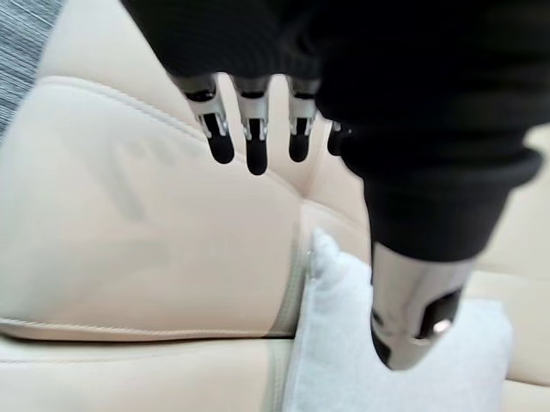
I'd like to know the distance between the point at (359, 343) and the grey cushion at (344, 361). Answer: roughly 1 in
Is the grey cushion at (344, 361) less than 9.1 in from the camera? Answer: no
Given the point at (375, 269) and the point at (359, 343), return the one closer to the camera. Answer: the point at (375, 269)
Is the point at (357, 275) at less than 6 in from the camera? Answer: no
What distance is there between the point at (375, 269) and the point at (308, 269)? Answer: roughly 11 in
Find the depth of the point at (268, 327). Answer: roughly 12 in
